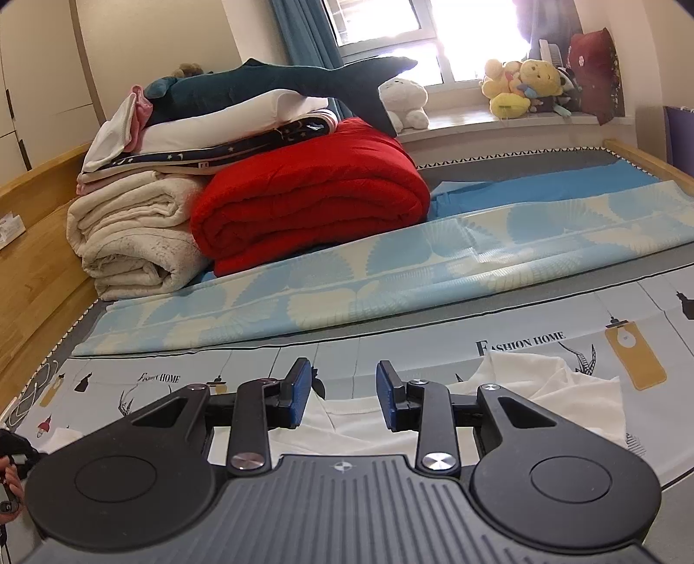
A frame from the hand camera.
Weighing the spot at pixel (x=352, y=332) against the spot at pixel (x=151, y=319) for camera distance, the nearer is the spot at pixel (x=352, y=332).
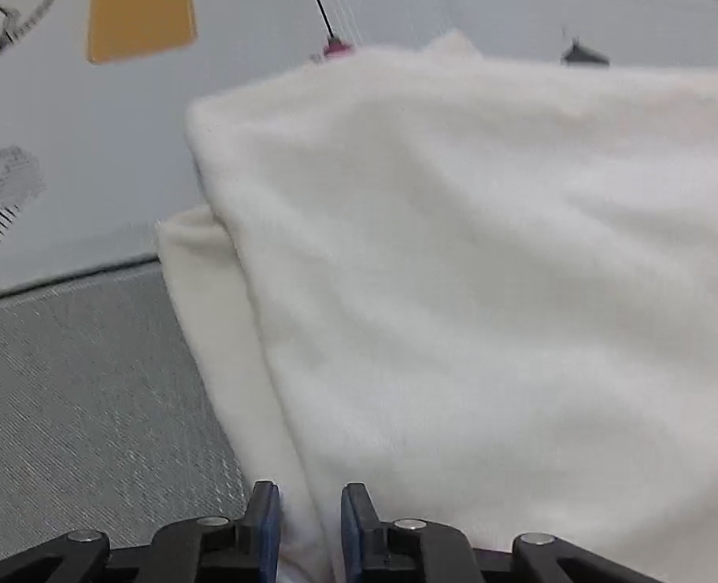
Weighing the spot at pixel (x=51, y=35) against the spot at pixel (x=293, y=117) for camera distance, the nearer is the spot at pixel (x=293, y=117).
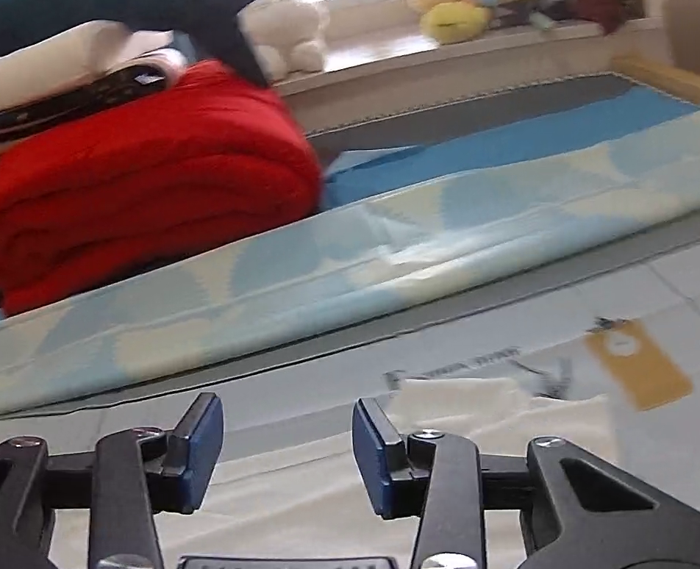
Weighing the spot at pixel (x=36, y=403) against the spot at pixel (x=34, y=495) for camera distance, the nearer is the spot at pixel (x=34, y=495).
